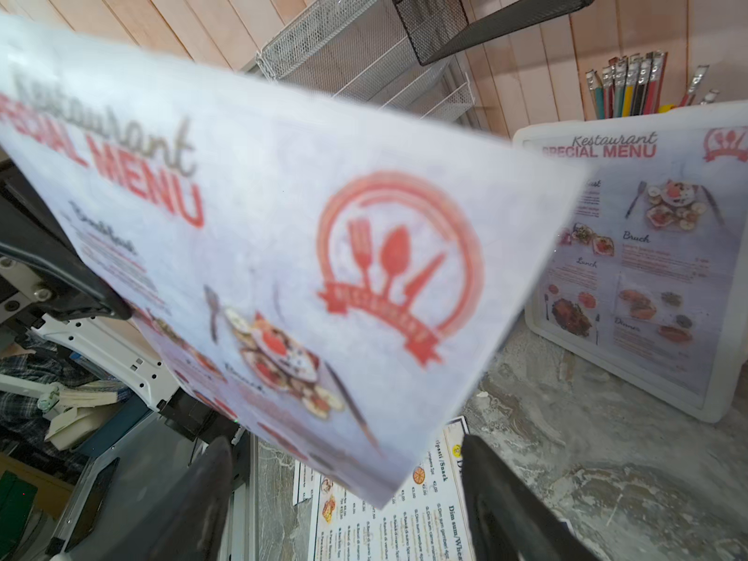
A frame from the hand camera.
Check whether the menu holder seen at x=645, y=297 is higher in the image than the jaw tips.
yes

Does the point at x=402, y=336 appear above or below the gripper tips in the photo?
above

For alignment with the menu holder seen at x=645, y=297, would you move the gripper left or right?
right

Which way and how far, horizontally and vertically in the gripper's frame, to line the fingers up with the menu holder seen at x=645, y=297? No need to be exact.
right: 24 cm, then down: 4 cm

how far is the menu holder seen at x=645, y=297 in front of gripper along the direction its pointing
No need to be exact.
~16 cm

